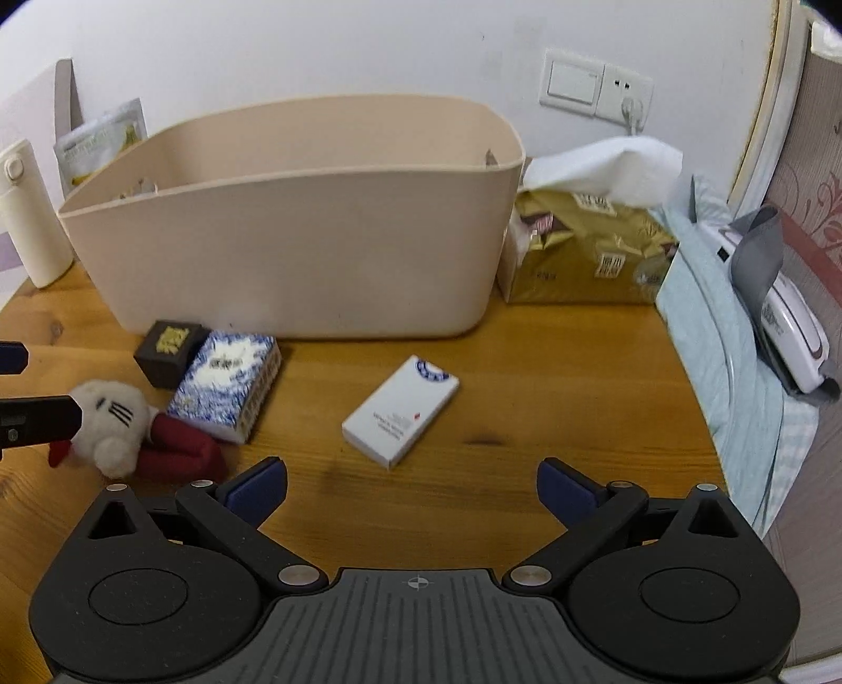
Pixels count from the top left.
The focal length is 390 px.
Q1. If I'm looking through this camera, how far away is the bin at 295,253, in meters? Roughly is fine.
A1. 0.18 m

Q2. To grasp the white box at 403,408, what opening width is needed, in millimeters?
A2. 33 mm

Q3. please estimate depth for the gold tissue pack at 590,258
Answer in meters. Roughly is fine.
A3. 0.24 m

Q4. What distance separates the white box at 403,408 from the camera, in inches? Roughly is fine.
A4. 8 in

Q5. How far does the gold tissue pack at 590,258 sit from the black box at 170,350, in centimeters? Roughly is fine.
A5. 27 cm

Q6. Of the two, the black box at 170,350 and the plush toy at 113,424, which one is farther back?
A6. The black box

